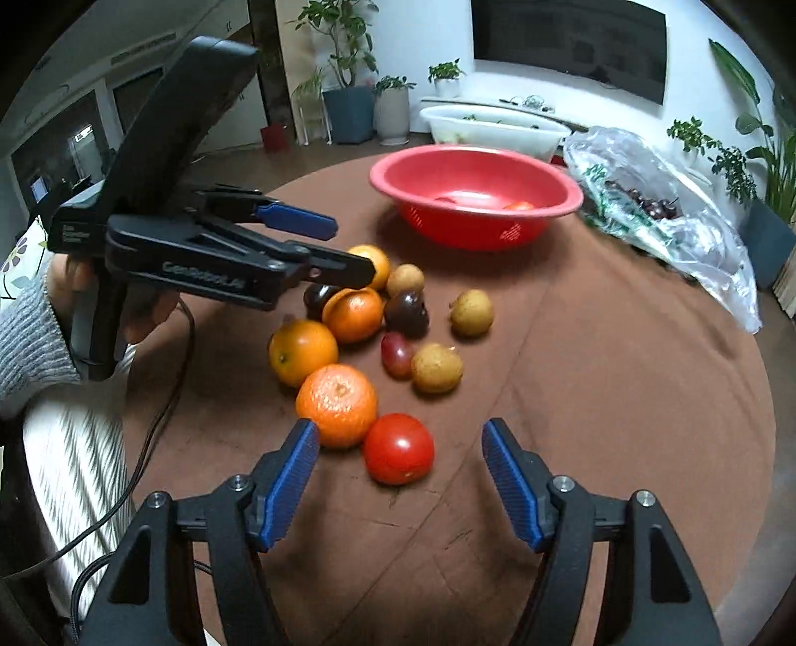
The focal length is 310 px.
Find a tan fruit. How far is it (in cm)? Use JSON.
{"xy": [438, 366], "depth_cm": 15.3}
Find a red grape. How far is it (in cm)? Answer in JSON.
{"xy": [396, 351], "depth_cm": 16.6}
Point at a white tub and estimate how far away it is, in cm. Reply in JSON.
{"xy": [532, 135], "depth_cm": 26.6}
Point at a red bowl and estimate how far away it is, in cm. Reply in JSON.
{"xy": [454, 194], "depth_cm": 30.0}
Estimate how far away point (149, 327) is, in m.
0.138
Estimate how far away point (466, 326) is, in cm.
18.0
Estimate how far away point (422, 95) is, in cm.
189.2
